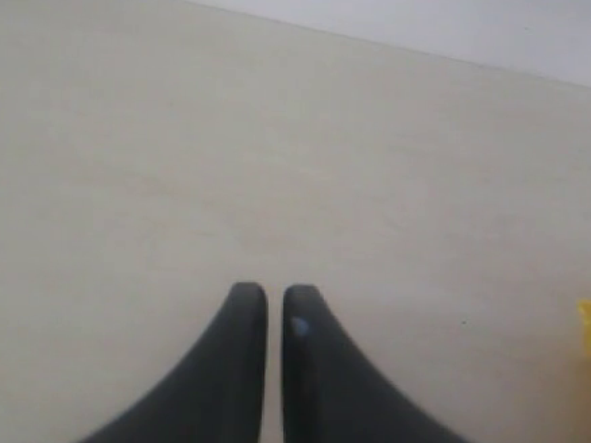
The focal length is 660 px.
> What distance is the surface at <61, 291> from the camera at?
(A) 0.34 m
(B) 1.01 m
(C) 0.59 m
A
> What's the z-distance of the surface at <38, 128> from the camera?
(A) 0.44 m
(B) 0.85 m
A
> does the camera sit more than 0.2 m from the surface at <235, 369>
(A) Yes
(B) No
B
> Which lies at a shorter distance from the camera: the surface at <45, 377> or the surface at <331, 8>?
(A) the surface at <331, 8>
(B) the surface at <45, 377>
B
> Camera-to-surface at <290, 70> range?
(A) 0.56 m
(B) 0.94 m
A
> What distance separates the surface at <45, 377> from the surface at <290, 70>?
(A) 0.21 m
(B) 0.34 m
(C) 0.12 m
B
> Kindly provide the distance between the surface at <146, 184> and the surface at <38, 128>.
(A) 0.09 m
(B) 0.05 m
A
